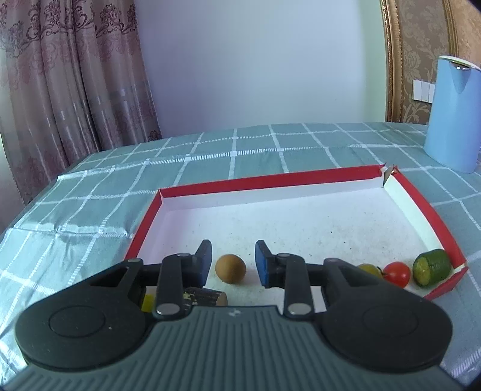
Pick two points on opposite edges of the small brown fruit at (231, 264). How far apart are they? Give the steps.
Physical span: about 2.6 cm
Endpoints: (225, 283), (235, 254)
Apparent span = sqrt((235 - 225)^2 + (283 - 254)^2) = 31 px
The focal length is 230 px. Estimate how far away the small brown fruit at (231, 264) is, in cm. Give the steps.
Depth = focal length * physical span / apparent span = 230 * 2.6 / 31 = 19.3 cm
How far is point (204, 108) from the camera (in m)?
1.097
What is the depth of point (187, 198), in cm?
28.3
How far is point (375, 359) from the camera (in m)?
0.034
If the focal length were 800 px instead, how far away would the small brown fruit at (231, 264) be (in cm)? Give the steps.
Depth = focal length * physical span / apparent span = 800 * 2.6 / 31 = 67.1 cm
